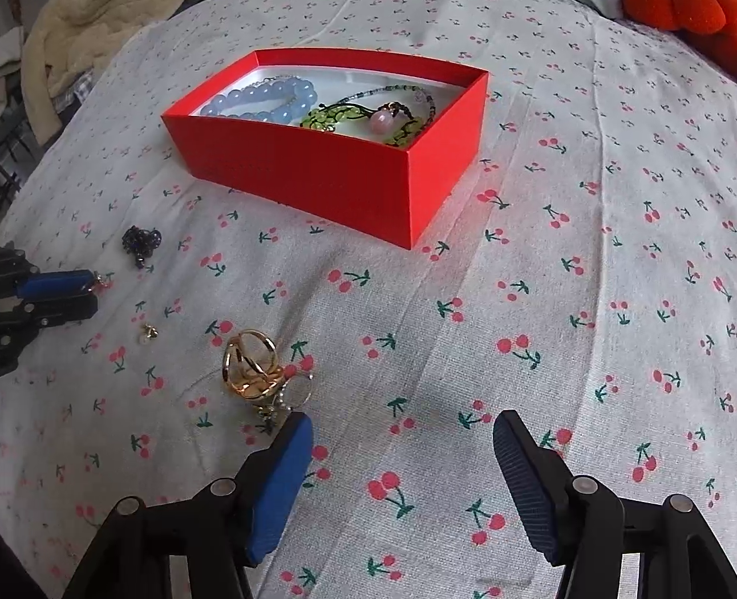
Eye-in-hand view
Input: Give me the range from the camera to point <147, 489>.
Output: Around 11.4 centimetres.
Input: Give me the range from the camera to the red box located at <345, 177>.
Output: Around 14.3 centimetres.
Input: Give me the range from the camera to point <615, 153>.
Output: Around 18.5 centimetres.
